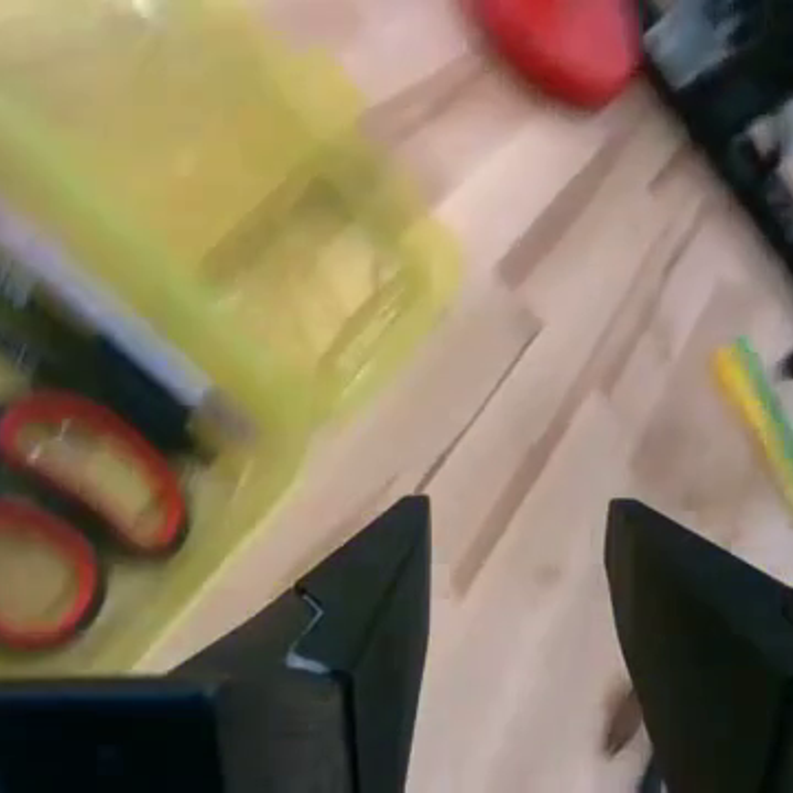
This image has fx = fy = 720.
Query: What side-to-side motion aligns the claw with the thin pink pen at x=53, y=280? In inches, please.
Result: 5.5 to the left
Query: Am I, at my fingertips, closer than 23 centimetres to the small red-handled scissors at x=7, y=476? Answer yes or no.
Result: Yes
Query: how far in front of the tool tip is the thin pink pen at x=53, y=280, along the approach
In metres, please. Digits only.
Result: 0.129
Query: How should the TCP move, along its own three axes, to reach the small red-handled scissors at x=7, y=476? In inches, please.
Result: 5.6 to the left, 1.4 down, 3.6 forward
